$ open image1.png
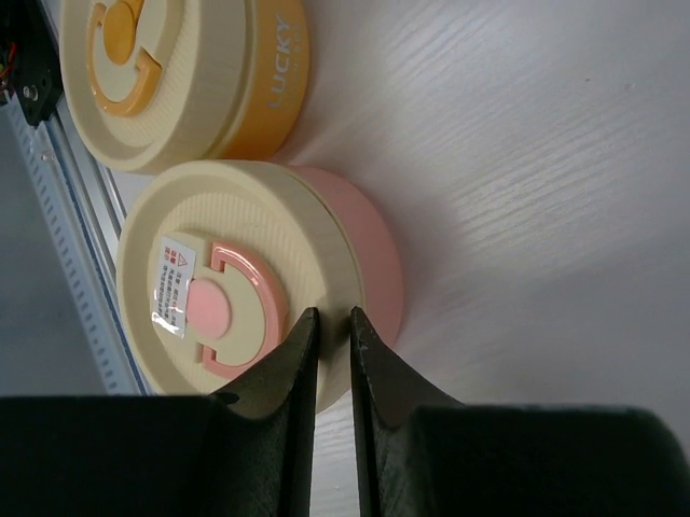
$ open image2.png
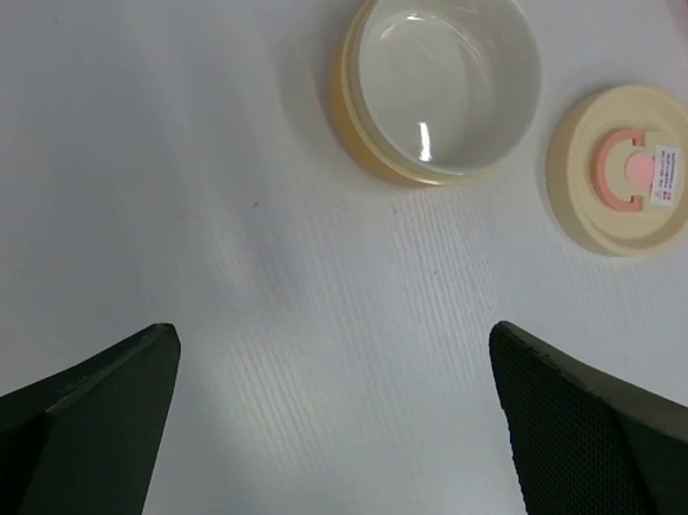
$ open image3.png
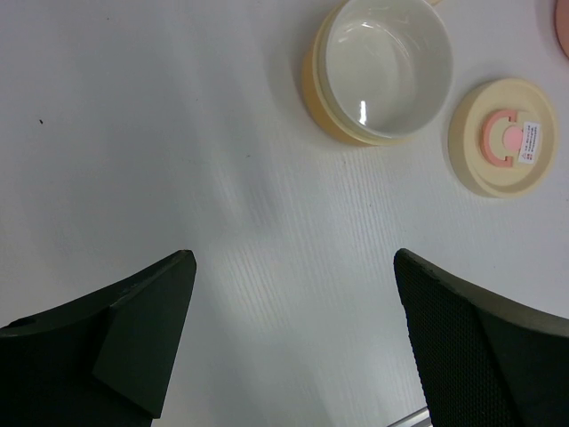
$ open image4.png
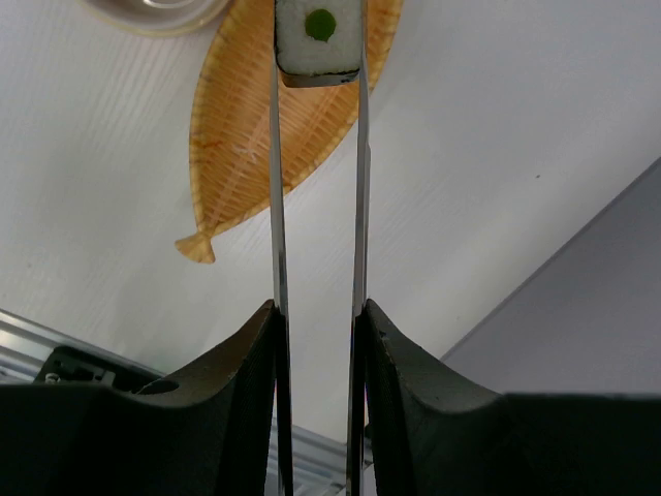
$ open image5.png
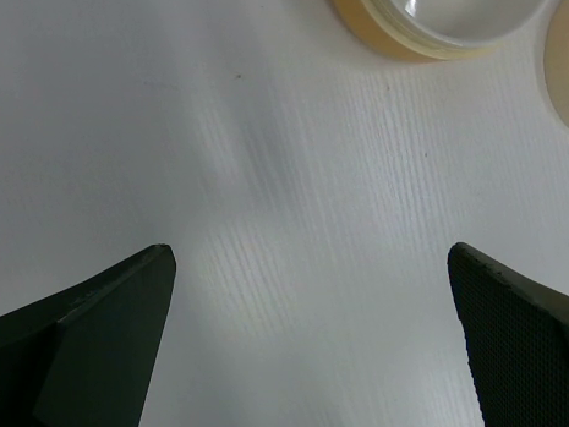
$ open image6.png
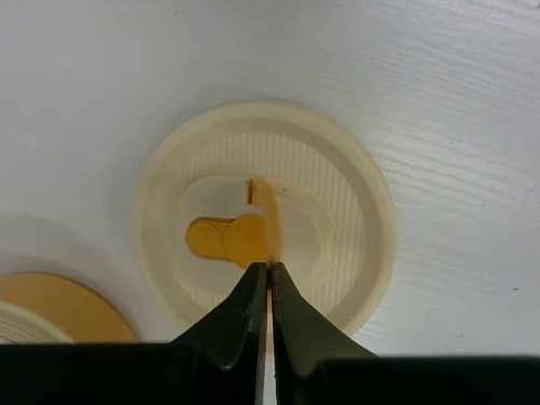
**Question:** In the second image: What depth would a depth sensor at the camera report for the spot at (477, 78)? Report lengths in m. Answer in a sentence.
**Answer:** I'd estimate 0.334 m.

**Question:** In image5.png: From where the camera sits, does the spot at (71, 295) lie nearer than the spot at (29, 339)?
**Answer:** no

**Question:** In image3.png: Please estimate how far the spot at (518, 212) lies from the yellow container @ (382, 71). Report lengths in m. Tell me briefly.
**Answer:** roughly 0.213 m

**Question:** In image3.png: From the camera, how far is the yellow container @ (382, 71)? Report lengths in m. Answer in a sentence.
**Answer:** Its depth is about 0.298 m.

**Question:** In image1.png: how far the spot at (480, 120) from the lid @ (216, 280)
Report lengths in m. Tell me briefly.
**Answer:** Looks like 0.118 m.

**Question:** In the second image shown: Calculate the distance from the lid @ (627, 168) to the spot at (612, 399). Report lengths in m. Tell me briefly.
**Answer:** Around 0.318 m.

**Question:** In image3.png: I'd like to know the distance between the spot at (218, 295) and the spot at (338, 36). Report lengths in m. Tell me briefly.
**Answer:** Somewhere around 0.235 m.

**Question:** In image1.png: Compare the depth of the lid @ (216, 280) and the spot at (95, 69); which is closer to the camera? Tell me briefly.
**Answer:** Closer: the lid @ (216, 280)

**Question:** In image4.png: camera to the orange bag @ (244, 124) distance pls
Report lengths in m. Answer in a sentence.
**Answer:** The orange bag @ (244, 124) sits about 0.306 m away.

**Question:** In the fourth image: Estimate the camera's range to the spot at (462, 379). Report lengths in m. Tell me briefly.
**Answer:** Close to 0.081 m.

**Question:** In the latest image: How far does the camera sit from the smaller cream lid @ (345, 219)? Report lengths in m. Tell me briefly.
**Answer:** Roughly 0.183 m from the viewpoint.

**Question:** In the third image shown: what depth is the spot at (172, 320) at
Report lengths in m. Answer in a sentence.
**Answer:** The camera is 0.125 m from the spot at (172, 320).

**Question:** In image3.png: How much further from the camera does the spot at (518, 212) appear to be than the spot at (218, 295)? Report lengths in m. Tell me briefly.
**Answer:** 0.076 m behind.

